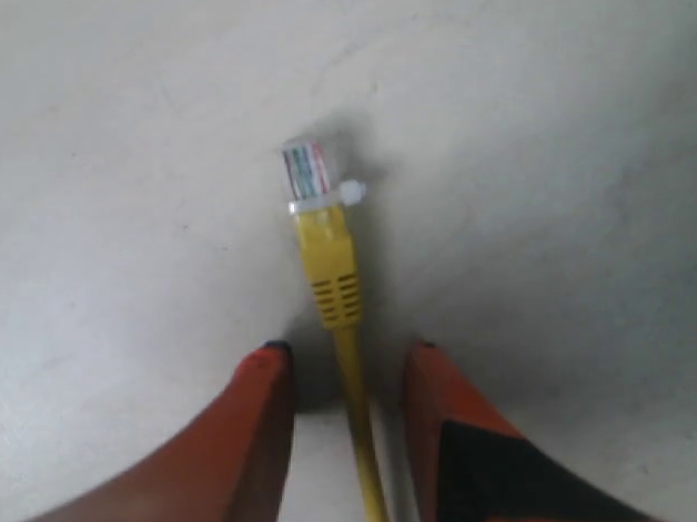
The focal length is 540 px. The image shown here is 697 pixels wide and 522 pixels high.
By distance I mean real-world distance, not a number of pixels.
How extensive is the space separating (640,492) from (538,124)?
0.09 metres

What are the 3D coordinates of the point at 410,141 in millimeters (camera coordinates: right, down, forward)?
(13, -25, 114)

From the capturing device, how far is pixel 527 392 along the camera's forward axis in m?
0.12

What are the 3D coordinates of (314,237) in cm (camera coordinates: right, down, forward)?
(-0.7, -0.4, 10.5)

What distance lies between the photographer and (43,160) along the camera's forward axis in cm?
11.5

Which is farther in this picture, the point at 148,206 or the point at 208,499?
the point at 148,206

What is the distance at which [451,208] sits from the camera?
116mm

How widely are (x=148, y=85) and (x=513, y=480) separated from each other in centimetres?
9.9

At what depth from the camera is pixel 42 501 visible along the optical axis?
127mm

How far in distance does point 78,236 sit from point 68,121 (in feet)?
0.08

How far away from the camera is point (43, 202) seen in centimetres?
11.6

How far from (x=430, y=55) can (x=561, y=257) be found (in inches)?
2.01

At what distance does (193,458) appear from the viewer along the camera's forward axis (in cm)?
7.3

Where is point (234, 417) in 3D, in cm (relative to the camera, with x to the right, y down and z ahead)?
(-1.7, 2.4, 8.4)

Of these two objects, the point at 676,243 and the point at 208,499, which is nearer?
the point at 208,499

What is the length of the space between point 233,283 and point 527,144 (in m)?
0.07

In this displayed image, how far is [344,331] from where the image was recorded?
4.36 inches

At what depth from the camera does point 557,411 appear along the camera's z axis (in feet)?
0.41

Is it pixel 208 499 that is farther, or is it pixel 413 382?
pixel 413 382

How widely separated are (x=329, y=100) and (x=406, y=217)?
0.097ft

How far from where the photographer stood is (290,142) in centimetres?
11.4
